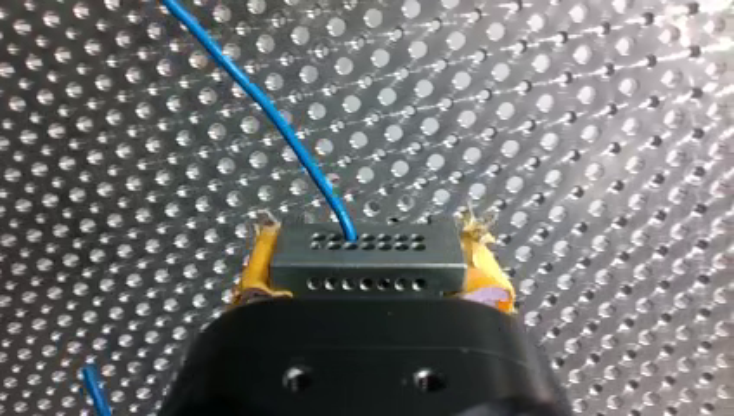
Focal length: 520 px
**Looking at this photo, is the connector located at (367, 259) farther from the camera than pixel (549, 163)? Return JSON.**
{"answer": false}

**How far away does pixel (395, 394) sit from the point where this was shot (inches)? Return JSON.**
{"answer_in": 2.8}

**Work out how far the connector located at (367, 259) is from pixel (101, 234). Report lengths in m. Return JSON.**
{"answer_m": 0.268}

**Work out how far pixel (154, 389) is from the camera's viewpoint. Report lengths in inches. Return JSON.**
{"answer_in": 13.8}

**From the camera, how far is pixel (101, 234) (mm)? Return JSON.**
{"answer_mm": 325}

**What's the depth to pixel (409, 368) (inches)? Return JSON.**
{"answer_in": 3.0}

